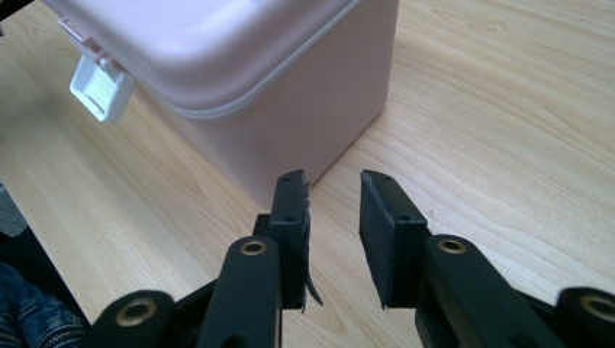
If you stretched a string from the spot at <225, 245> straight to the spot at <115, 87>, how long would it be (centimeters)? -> About 13.0 centimetres.
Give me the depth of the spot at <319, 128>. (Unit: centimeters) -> About 20.1 centimetres.
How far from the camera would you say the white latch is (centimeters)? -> About 19.0 centimetres.
